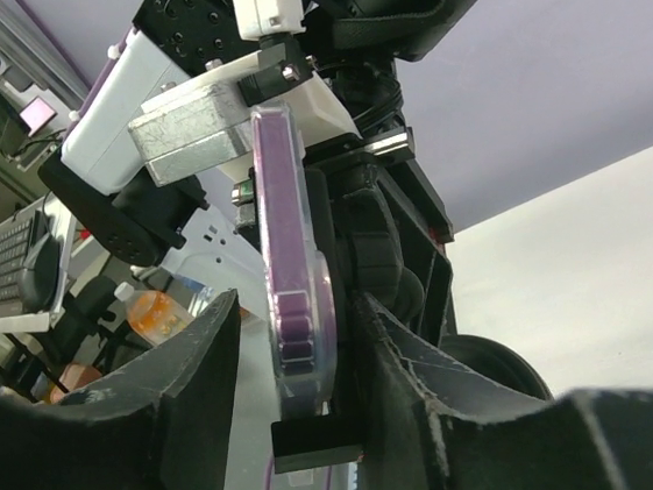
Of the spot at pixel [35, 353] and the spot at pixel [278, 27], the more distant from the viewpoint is the spot at pixel [35, 353].
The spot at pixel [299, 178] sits 0.121 m from the camera.
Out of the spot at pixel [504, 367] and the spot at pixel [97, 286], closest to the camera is the spot at pixel [504, 367].
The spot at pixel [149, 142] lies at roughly 0.158 m from the camera.
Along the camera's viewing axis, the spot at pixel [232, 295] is 0.138 m out.
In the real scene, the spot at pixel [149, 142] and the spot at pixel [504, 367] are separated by 0.216 m, point to point.
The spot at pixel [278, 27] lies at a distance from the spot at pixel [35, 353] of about 2.953 m.
